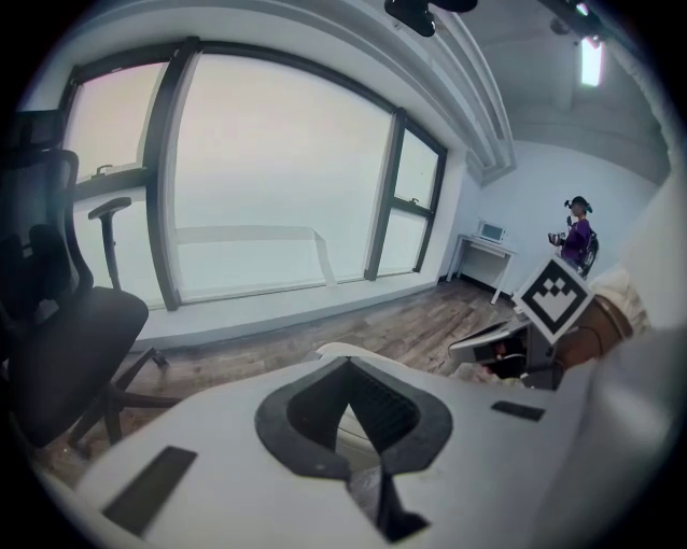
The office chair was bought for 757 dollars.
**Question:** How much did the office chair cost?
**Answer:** 757 dollars

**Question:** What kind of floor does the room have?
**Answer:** The room has a wood-look plank floor.

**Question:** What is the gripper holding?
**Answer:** Nothing.

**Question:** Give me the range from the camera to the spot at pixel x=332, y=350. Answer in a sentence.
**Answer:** The camera is 36.7 cm from the spot at pixel x=332, y=350.

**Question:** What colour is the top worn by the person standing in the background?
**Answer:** The person's top is purple.

